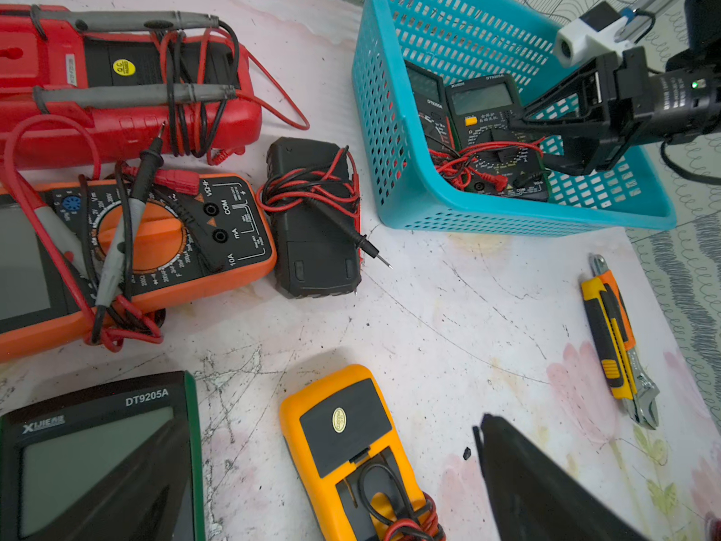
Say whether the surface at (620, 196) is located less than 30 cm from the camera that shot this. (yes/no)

No.

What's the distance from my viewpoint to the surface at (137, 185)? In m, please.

0.161 m.

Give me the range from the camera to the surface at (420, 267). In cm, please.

31.5 cm.

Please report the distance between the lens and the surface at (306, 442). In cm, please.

18.4 cm.

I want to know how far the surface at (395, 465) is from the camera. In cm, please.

20.1 cm.

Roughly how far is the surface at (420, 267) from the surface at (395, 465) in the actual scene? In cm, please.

17.0 cm.

